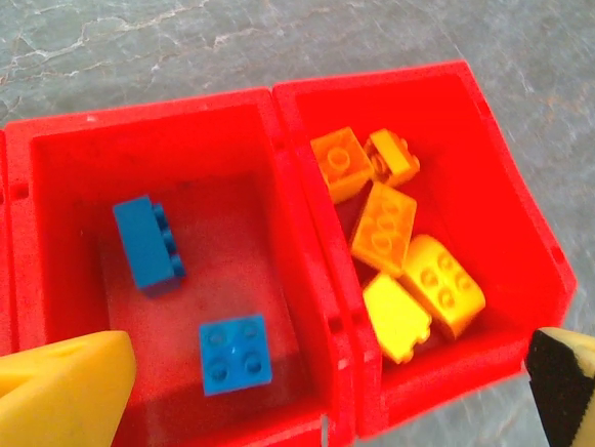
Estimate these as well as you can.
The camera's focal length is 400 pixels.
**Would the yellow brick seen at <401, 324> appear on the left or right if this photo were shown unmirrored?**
Right.

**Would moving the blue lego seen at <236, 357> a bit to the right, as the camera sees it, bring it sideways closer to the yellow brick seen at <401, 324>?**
Yes.

